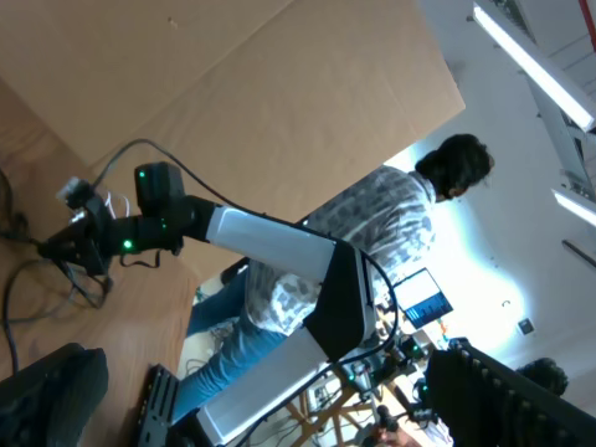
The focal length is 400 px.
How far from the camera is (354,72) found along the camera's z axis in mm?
861

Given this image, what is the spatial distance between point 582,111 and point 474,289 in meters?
2.219

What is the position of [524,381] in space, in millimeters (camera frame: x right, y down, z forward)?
(41, 29, 76)

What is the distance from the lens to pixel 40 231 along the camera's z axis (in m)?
0.668

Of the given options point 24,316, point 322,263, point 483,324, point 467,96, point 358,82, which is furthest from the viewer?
point 483,324

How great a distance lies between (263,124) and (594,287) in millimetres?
4778

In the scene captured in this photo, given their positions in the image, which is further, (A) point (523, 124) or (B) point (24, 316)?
(A) point (523, 124)

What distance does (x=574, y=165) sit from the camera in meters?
3.609

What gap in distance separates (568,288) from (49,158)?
496.7 centimetres

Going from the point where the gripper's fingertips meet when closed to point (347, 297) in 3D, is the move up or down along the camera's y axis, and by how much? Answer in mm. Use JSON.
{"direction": "down", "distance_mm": 52}

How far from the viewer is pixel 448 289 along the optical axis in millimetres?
4333

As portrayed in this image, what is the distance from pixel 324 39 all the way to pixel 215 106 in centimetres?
26.6

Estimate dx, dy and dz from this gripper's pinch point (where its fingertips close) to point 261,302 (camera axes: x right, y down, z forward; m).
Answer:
(-0.126, 0.248, 1.346)

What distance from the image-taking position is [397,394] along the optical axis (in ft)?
6.172

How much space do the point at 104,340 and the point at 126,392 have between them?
0.094 metres

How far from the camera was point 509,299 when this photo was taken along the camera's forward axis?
4438 millimetres

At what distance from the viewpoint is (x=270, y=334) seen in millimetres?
1492

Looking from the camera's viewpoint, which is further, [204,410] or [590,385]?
[590,385]

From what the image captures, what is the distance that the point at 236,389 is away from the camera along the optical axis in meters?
0.515

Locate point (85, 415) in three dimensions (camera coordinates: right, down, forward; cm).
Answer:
(-5.0, 4.5, 9.1)

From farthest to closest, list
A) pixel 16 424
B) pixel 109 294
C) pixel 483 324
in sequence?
pixel 483 324, pixel 109 294, pixel 16 424

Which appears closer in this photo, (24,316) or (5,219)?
(24,316)

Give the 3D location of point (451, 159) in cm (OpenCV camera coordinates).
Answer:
(50.2, -21.1, 136.5)

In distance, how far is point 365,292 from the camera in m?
0.508

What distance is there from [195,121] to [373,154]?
41.1 centimetres

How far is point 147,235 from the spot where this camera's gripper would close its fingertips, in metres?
0.528

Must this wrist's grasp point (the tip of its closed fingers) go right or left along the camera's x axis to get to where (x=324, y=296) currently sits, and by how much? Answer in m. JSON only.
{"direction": "right", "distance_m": 0.039}
